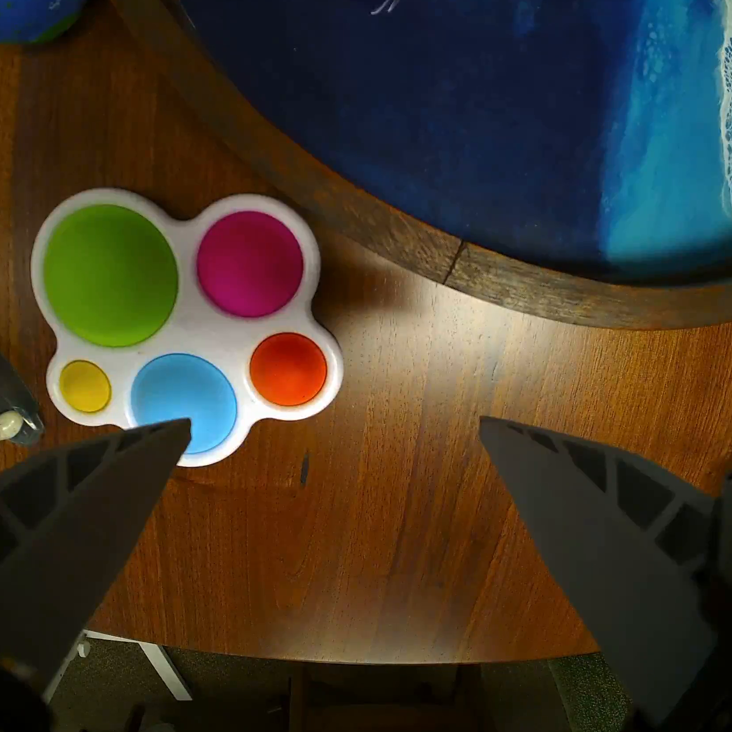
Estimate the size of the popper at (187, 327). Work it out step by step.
Physical size: about 11.1 cm
Endpoints: (171, 217), (208, 465)
Size in pixels = sqrt((208 - 171)^2 + (465 - 217)^2) = 251 px
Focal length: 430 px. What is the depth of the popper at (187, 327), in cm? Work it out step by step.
Depth = focal length * physical size / size in pixels = 430 * 11.1 / 251 = 19.0 cm
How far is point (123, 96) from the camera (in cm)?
16.6
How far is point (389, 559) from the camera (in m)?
0.212
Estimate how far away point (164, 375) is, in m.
0.183
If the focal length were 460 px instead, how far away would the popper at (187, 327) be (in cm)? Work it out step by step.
Depth = focal length * physical size / size in pixels = 460 * 11.1 / 251 = 20.3 cm
